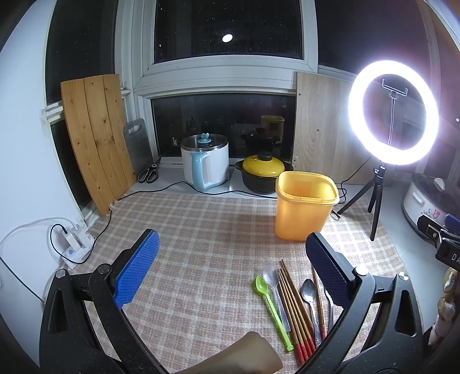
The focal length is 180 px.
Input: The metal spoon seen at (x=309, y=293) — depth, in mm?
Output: The metal spoon seen at (x=309, y=293) sits about 276 millimeters away.
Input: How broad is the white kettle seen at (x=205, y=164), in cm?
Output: Probably around 15.8 centimeters.
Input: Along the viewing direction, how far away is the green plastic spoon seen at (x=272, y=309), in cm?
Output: 25.5 centimeters, roughly.
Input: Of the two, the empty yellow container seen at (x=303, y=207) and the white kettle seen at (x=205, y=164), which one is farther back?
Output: the white kettle
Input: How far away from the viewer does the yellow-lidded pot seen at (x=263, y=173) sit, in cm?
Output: Roughly 54.0 centimeters from the viewpoint.
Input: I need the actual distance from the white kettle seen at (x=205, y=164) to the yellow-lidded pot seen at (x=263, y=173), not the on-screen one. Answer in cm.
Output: Straight line: 18.1 centimeters.
